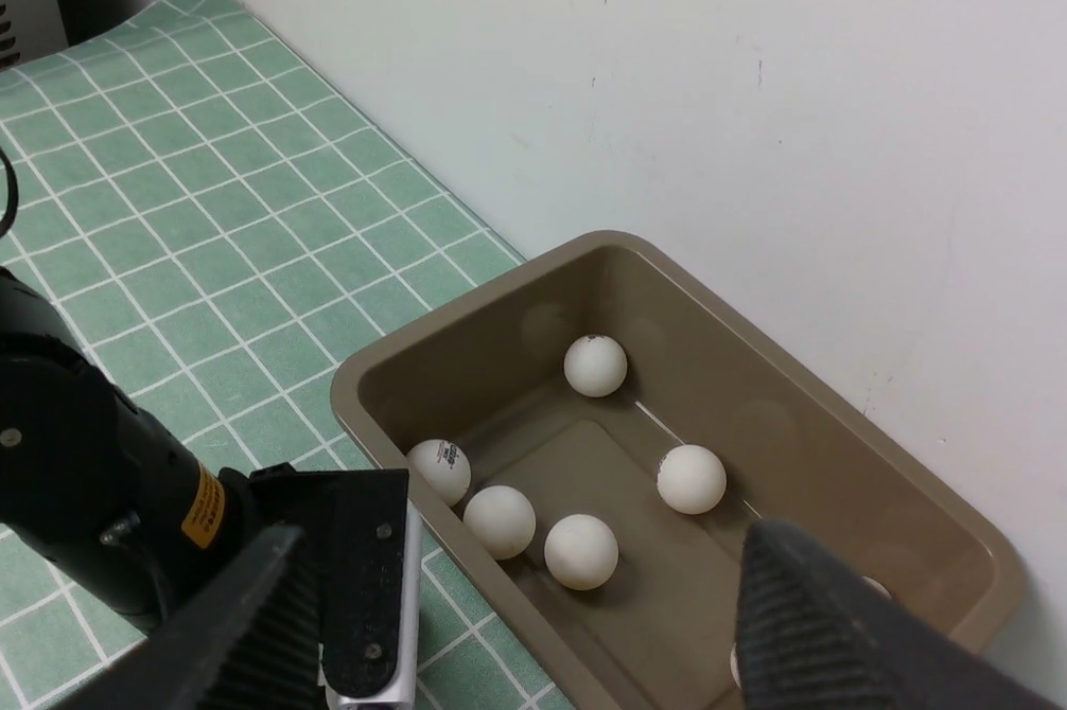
Question: Determine the physical width of the ball @ <579, 544>.
Answer: approximately 0.041 meters

Question: Give me the depth of the ball @ <579, 544>.
Answer: approximately 0.530 meters

